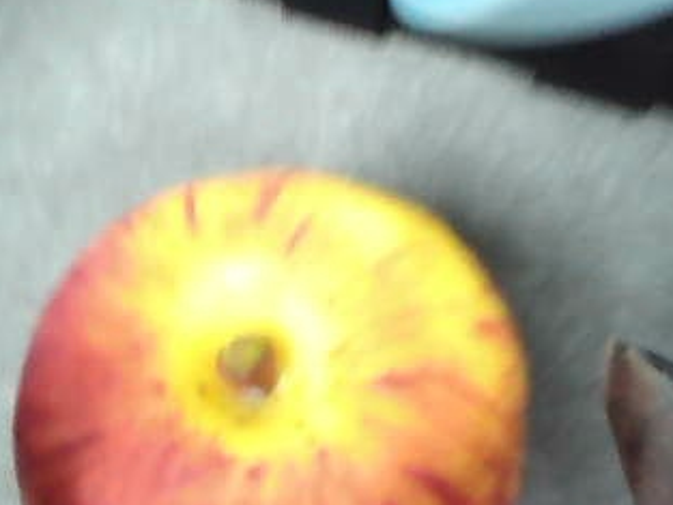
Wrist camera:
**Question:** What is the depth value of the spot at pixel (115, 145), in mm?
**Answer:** 203 mm.

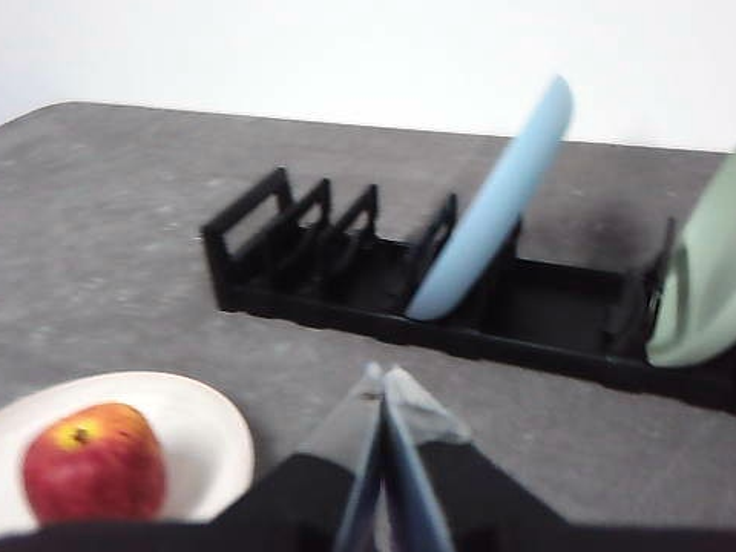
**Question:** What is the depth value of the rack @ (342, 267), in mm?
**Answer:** 573 mm.

